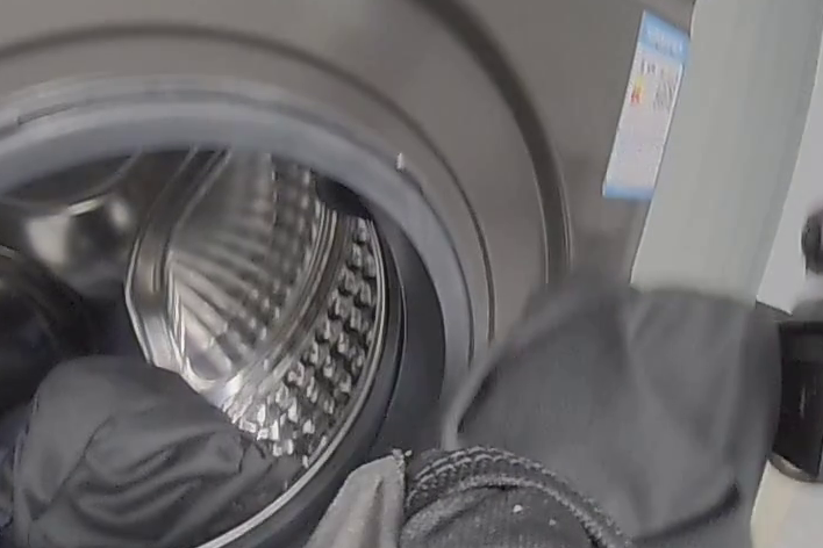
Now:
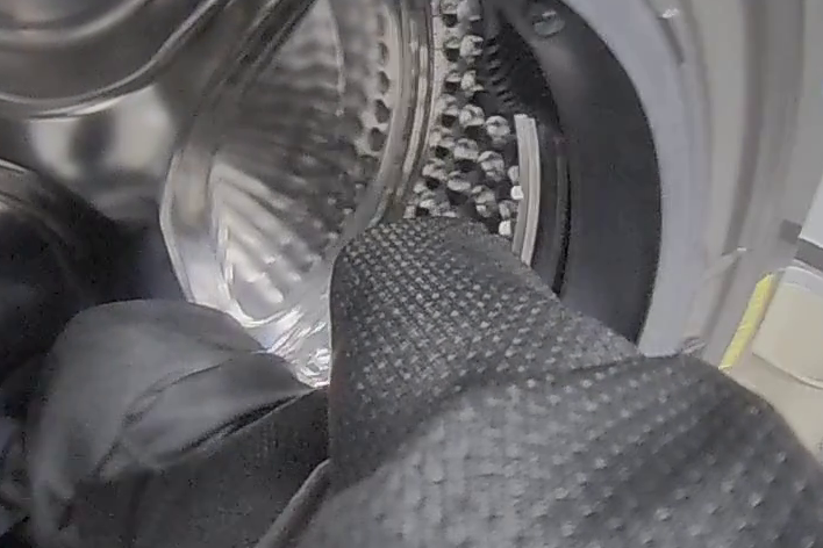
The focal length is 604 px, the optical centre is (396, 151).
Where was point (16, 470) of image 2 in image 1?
[5, 483]
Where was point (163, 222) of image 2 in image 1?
[126, 298]
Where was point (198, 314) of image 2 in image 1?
[152, 370]
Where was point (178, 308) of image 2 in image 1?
[135, 364]
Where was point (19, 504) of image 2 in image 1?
[6, 509]
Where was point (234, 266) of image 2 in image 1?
[188, 336]
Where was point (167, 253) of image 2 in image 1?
[130, 322]
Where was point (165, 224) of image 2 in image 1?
[128, 300]
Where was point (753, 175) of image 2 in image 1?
[536, 260]
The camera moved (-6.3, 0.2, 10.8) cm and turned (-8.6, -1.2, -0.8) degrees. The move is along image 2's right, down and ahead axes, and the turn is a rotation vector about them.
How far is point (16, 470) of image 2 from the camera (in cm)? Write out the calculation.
Same point in image 1: (5, 483)
Lens distortion: too large to triangulate
Estimated depth: about 25.0 cm
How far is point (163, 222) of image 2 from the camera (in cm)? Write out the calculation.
Same point in image 1: (126, 298)
Lens distortion: too large to triangulate
Estimated depth: about 39.4 cm
